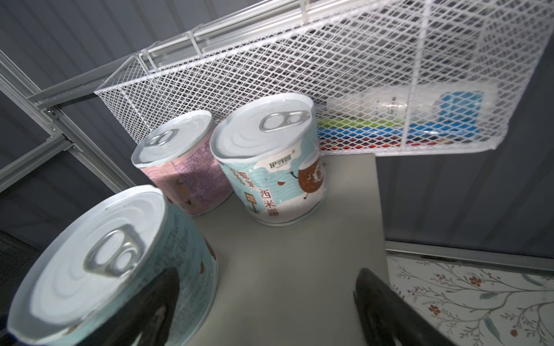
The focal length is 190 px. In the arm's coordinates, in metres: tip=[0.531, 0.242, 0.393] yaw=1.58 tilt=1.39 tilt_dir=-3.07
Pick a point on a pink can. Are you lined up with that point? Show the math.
Pink can: pixel (183, 174)
Spot straight below the gripper: (278, 301)
Gap right in the image ≈ -0.061 m
Gap up in the image ≈ 0.074 m
Image right, in the arm's axes = (cos(yaw), sin(yaw)) = (cos(1.58), sin(1.58)) = (-0.009, 1.000)
Image up, in the arm's axes = (-sin(yaw), cos(yaw)) = (-1.000, -0.009)
Move = gap right × image right + gap up × image up = -0.061 × (-0.009, 1.000) + 0.074 × (-1.000, -0.009) = (-0.073, -0.062) m
Target = tip + move = (0.531, 0.242) + (-0.073, -0.062) = (0.458, 0.180) m
Distance to move = √((-0.073)² + (-0.062)²) = 0.096 m
Lined up (within 0.02 m)? 0.096 ≥ 0.02, so no
